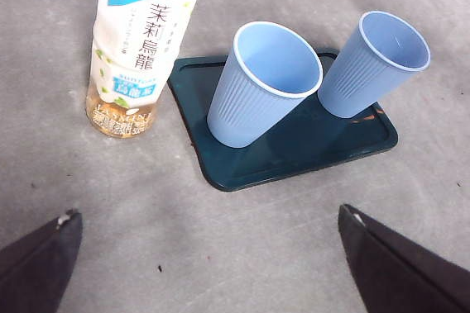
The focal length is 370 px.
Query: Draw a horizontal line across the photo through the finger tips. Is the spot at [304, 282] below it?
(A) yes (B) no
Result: A
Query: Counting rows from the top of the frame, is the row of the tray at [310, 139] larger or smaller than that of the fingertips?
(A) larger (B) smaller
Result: B
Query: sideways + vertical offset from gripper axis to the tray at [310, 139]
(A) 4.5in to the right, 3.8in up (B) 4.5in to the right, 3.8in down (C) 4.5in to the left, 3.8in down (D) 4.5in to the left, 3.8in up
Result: B
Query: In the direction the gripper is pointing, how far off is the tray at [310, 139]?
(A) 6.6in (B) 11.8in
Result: B
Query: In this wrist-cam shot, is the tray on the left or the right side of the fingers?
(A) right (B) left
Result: A
